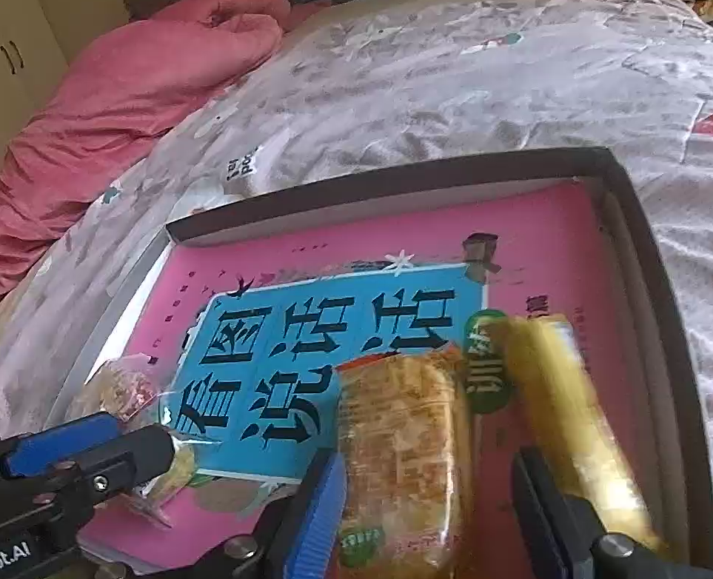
**What distance is point (74, 507) from the camera at (cm)? Round it.**
11 cm.

**Please tell me the depth of point (514, 353) as seen from the camera. [cm] Round it.**
15 cm.

**Determine whether point (99, 343) or point (506, 406) is closer to the camera.**
Point (506, 406).

**Determine whether point (362, 90) or point (426, 121) is closer to the camera.**
Point (426, 121).

